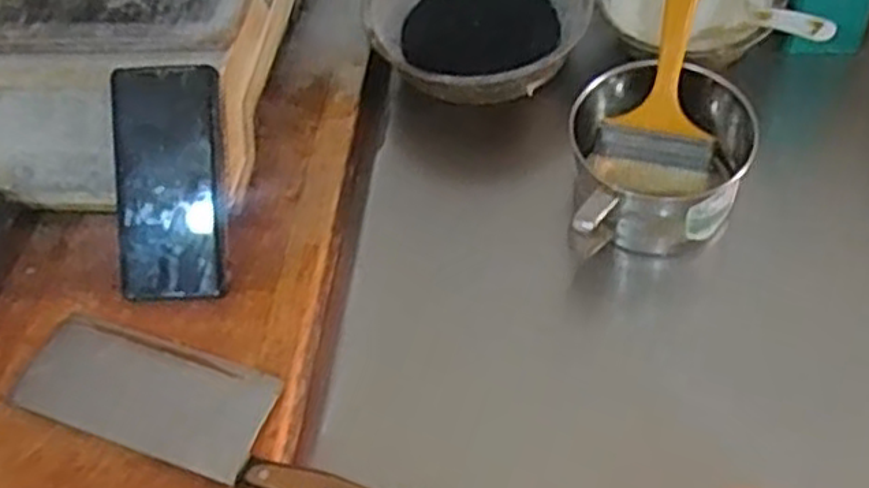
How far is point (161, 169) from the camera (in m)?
0.599
